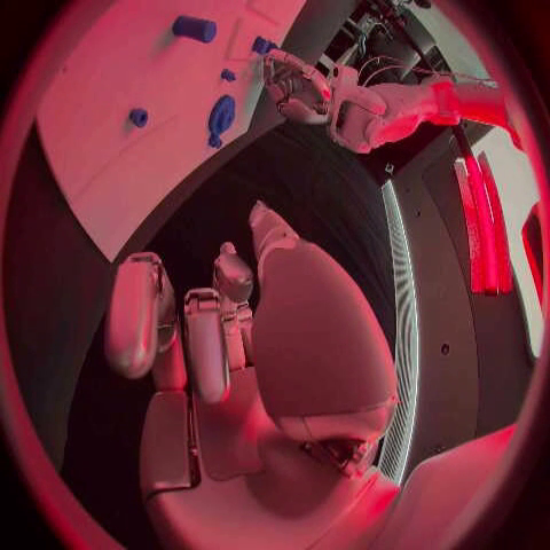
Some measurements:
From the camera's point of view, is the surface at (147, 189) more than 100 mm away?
yes
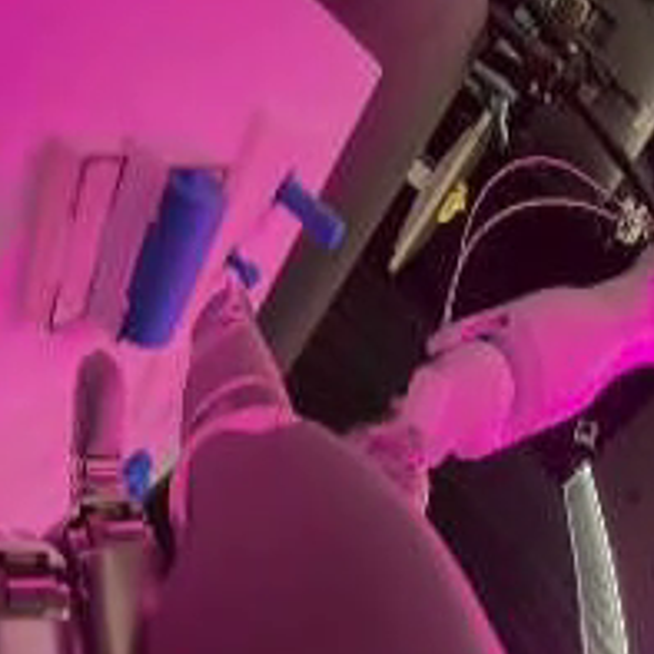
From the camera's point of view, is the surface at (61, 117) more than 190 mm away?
no
